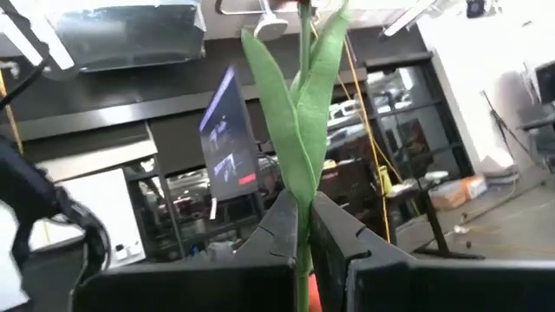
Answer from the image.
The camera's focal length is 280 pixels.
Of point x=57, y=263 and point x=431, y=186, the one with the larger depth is point x=431, y=186.
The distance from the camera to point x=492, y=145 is 14.6 feet.
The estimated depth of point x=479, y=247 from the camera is 8.8 feet.
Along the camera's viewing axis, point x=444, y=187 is 13.8 feet out.
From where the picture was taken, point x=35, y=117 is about 8.6 feet away.
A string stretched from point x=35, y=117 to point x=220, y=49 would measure 6.6 feet.
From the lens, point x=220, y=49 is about 11.2 feet away.
